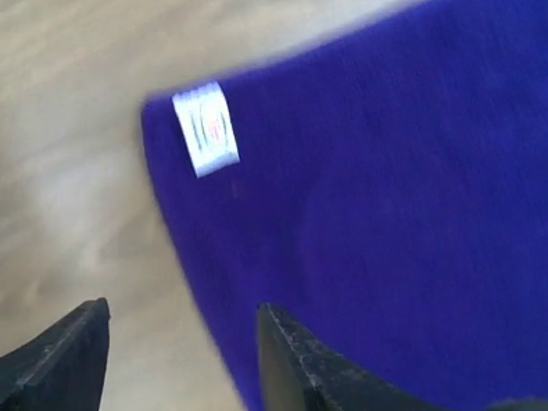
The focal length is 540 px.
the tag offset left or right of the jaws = 0.3 inches right
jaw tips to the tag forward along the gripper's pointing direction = 5.3 inches
